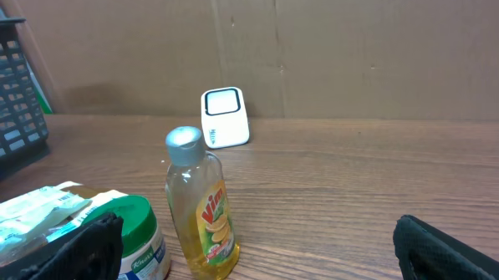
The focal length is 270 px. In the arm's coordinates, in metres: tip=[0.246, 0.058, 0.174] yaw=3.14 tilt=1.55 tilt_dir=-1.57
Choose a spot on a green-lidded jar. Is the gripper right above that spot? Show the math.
Green-lidded jar: pixel (145, 262)
Going straight down, the gripper lands: below the image
Error right in the image ~ -0.131 m
Error up in the image ~ 0.107 m
Image right, in the arm's axes = (cos(yaw), sin(yaw)) = (cos(3.14), sin(3.14)) = (-1.000, 0.002)
Image up, in the arm's axes = (-sin(yaw), cos(yaw)) = (-0.002, -1.000)
Move = error right * image right + error up * image up = -0.131 * (-1.000, 0.002) + 0.107 * (-0.002, -1.000) = (0.131, -0.107) m
New position = tip + move = (0.246, 0.058) + (0.131, -0.107) = (0.377, -0.049) m
Distance to move = sqrt(0.131**2 + (-0.107)**2) = 0.169 m
Lined up (within 0.02 m)? 0.169 >= 0.02, so no
